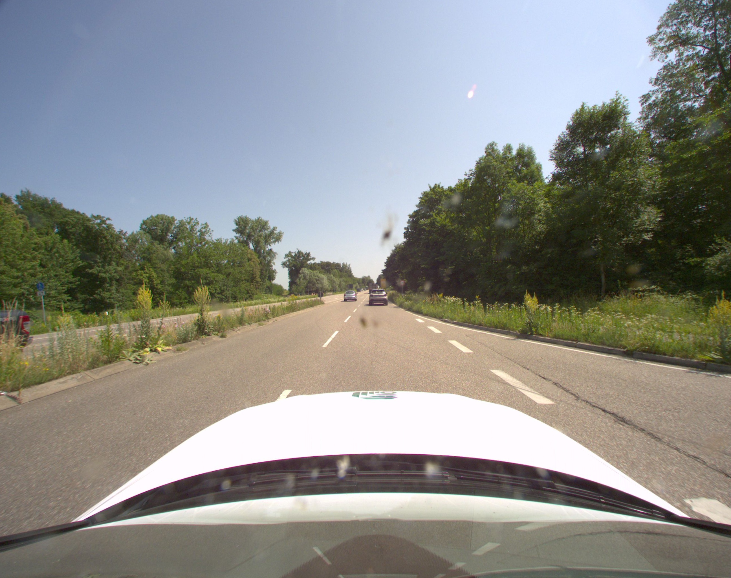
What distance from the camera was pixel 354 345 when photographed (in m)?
7.61

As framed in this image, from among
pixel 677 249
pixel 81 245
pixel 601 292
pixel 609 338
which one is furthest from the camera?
pixel 81 245

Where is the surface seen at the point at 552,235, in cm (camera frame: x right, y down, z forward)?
(1133, -319, 1700)

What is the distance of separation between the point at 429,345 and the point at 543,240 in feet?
46.4

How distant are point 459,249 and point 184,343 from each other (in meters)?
22.6

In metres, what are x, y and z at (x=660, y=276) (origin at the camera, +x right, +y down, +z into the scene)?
(18.04, -0.68, 17.01)

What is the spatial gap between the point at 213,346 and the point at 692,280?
21815 millimetres

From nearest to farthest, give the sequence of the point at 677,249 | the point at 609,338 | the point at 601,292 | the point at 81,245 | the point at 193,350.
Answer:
1. the point at 609,338
2. the point at 193,350
3. the point at 601,292
4. the point at 677,249
5. the point at 81,245

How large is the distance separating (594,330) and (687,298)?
307 inches

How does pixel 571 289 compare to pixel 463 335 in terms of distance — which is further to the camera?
pixel 571 289

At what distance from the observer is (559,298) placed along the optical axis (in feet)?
54.4

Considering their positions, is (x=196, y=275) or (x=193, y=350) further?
(x=196, y=275)

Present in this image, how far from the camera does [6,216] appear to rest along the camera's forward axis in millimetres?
34865

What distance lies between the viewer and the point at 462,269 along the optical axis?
1058 inches

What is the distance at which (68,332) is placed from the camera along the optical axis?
5.76 meters

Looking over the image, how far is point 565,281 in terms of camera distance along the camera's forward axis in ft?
51.8

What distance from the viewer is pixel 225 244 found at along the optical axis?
6086 centimetres

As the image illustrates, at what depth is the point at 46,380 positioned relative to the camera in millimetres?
4368

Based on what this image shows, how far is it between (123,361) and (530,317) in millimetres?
10394

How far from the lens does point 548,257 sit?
16592mm

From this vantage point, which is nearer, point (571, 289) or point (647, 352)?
point (647, 352)

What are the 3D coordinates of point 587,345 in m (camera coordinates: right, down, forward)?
(5.42, 1.44, 6.84)

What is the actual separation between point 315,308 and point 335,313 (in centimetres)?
507
